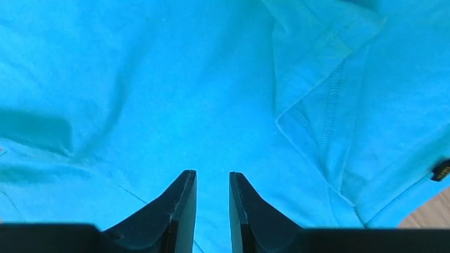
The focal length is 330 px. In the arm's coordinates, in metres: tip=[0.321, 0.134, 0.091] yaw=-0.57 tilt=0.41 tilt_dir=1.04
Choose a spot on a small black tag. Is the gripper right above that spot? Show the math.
Small black tag: pixel (446, 169)
Spot straight below the gripper: (215, 111)
Error right in the image ≈ 0.161 m
Error up in the image ≈ -0.037 m
Image right, in the arm's axes = (cos(yaw), sin(yaw)) = (cos(-0.57), sin(-0.57)) = (0.842, -0.540)
Image up, in the arm's axes = (-sin(yaw), cos(yaw)) = (0.540, 0.842)
Move = error right × image right + error up × image up = 0.161 × (0.842, -0.540) + (-0.037) × (0.540, 0.842) = (0.116, -0.118) m
Target = tip + move = (0.321, 0.134) + (0.116, -0.118) = (0.437, 0.016) m
Length of the move = √(0.116² + (-0.118)²) = 0.165 m
Lined up (within 0.02 m)? 0.165 ≥ 0.02, so no
